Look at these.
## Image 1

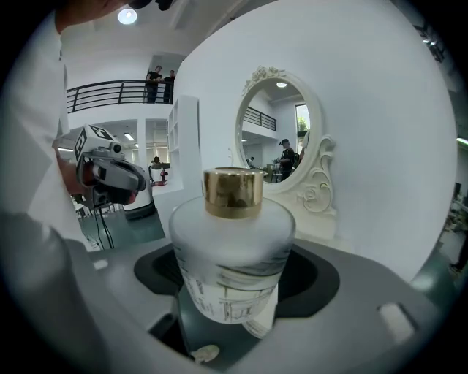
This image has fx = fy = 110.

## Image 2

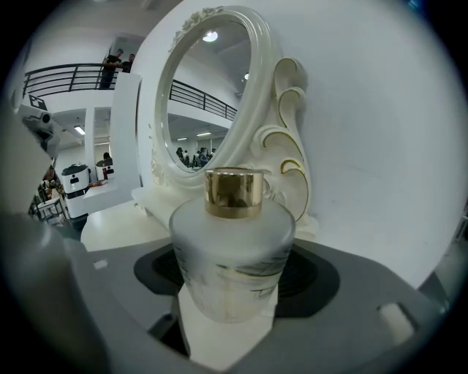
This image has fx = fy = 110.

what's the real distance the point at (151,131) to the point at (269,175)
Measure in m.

0.562 m.

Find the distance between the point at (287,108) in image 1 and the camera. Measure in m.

0.448 m.

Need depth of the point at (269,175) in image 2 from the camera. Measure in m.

0.188 m.

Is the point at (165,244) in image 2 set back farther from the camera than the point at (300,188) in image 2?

No.

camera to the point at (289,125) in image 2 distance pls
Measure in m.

0.157 m.

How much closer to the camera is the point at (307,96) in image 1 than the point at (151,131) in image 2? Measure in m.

0.080 m.

